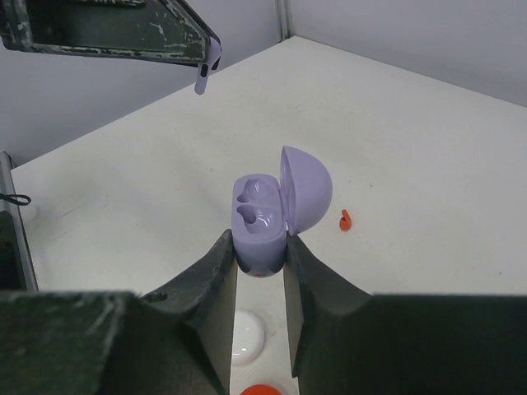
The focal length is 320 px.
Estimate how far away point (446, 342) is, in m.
0.031
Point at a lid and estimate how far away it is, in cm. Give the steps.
Pixel: (306, 185)
Endpoints: (303, 152), (309, 227)
Span in the image = √((309 − 303)² + (227 − 152)²) = 75 px
Real span ≈ 2.9 cm
Distance = focal length × real span / span in the image = 320 × 2.9 / 75 = 12.4 cm
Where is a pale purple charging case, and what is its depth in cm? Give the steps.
Pixel: (266, 205)
Endpoints: (236, 252), (313, 157)
Span in the image = √((313 − 236)² + (252 − 157)²) = 122 px
Real span ≈ 4.6 cm
Distance = focal length × real span / span in the image = 320 × 4.6 / 122 = 12.1 cm
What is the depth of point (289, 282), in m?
0.117
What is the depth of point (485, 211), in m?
0.371
